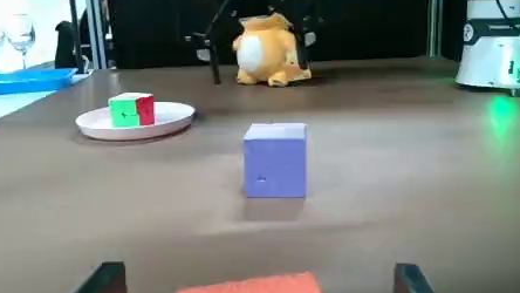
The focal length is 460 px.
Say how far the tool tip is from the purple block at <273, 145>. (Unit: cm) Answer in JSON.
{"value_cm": 27.6}
